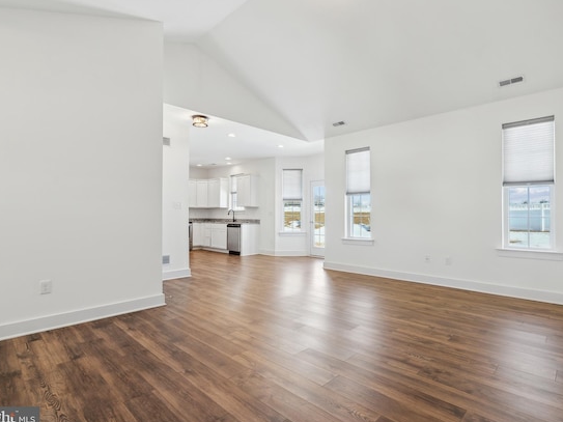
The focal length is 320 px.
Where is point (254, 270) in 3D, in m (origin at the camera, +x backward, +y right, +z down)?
(-6.40, -0.52, 1.18)

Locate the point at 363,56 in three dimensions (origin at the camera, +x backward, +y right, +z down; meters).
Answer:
(-4.18, 1.10, -2.07)

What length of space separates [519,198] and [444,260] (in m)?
1.34

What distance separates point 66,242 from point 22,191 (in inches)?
23.6

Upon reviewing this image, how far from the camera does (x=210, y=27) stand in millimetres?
4430

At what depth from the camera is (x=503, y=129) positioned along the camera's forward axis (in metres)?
4.22

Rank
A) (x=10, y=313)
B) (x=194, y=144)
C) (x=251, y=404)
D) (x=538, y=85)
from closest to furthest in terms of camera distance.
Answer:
(x=251, y=404)
(x=10, y=313)
(x=538, y=85)
(x=194, y=144)

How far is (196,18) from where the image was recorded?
406 centimetres

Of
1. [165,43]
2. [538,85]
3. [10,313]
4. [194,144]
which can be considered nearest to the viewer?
[10,313]

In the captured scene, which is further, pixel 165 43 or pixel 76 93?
pixel 165 43

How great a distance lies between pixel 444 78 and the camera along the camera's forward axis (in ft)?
13.5

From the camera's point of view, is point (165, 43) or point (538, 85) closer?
point (538, 85)

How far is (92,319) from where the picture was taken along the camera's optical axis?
3417 millimetres

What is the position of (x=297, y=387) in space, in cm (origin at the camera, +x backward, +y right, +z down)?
(-203, 10, 112)

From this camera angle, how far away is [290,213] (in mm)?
8773

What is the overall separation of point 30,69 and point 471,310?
5198 mm

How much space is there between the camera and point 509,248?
4.14m

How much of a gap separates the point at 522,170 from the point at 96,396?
5070 mm

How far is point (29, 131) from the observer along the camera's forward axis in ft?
10.3

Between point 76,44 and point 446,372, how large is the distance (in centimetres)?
448

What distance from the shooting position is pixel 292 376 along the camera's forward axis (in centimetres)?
215

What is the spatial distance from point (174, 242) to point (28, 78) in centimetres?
308

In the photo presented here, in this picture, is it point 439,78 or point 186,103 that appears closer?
point 439,78
